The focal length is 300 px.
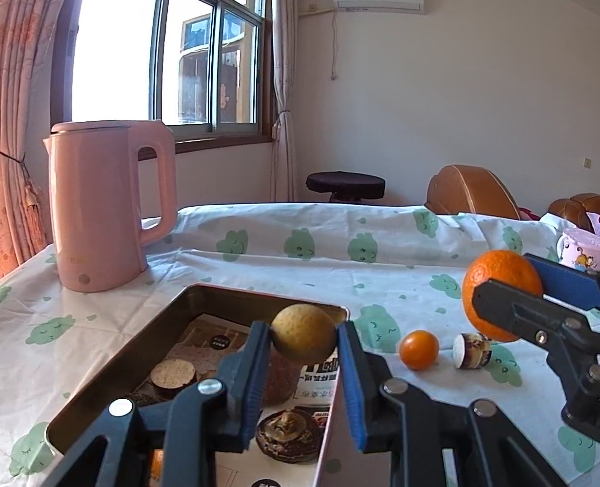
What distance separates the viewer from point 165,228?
14.85 inches

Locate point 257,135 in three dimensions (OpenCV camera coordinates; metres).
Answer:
(-0.319, -0.816, 2.140)

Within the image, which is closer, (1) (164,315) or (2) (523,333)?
(2) (523,333)

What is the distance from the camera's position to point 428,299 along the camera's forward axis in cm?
33.1

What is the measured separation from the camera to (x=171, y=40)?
1239 mm

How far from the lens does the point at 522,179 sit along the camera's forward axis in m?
2.030

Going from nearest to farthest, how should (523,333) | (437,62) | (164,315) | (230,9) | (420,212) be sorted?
(523,333) → (164,315) → (420,212) → (230,9) → (437,62)

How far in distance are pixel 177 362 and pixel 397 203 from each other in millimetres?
2524

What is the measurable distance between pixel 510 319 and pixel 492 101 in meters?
2.681

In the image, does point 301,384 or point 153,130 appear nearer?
point 301,384

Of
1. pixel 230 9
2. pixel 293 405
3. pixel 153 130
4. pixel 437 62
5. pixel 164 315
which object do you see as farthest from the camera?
pixel 437 62

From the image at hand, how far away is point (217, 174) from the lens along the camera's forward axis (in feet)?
5.725

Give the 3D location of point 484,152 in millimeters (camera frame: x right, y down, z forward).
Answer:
(1552, -788, 2095)

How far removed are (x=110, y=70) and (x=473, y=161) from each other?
2.589 m

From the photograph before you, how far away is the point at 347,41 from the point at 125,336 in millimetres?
2718

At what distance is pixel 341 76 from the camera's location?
2279 millimetres

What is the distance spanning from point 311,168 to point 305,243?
2.282 meters

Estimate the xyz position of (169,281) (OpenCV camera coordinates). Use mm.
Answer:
(-166, 47, 351)

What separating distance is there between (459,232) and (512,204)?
1.055 m

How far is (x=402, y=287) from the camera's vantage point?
358 mm

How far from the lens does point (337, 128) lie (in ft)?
8.001

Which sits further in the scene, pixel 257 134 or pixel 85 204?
pixel 257 134

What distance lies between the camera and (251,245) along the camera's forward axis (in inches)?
16.85
